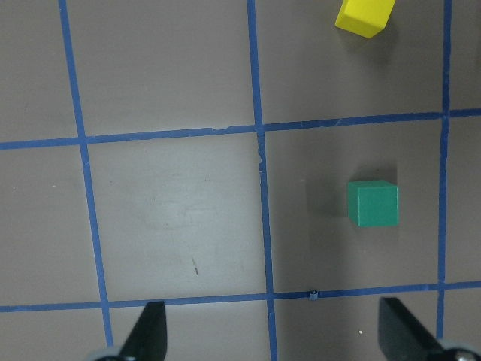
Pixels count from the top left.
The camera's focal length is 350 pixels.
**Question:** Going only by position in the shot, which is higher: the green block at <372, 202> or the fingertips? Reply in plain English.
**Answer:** In the shot, the green block at <372, 202> appears higher than the fingertips.

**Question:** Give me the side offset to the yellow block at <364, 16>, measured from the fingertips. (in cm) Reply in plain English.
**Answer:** It comes to 12.4 cm to the right.

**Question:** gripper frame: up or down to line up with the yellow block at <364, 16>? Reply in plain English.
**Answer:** Go up.

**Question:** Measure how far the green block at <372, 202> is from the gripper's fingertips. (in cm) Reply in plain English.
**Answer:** That's about 30.4 cm.

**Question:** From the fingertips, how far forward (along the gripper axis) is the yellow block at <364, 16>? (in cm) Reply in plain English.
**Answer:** I'd say 25.2 cm.

